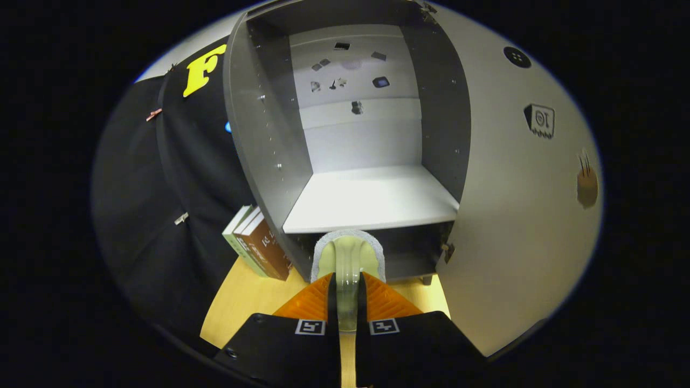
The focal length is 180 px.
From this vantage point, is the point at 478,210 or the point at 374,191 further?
the point at 374,191

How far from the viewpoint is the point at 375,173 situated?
49.6cm

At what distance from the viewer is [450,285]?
0.903ft

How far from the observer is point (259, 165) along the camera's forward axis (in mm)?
258

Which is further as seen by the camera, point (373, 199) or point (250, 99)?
point (373, 199)

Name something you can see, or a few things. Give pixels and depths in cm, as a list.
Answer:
- white shelf [372,196]: 37.8 cm
- pale yellow-green sponge [349,255]: 16.1 cm
- grey cabinet [269,161]: 29.3 cm

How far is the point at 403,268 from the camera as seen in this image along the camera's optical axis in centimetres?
38.1

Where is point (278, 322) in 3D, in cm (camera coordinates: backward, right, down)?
(-6.2, -3.5, 6.9)

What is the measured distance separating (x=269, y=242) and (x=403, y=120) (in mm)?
553

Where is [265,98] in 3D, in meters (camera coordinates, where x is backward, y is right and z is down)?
(-0.262, -0.165, -0.231)

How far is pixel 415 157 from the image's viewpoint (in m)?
0.518

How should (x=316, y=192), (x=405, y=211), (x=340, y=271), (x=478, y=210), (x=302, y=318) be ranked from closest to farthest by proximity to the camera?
(x=302, y=318) < (x=340, y=271) < (x=478, y=210) < (x=405, y=211) < (x=316, y=192)

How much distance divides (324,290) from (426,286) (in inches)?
17.52

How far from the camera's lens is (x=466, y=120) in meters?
0.230

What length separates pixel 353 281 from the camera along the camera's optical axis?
13.7 cm

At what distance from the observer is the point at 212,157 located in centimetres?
49.9

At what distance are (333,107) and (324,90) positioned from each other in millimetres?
68

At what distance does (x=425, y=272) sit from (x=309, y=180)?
0.425 metres
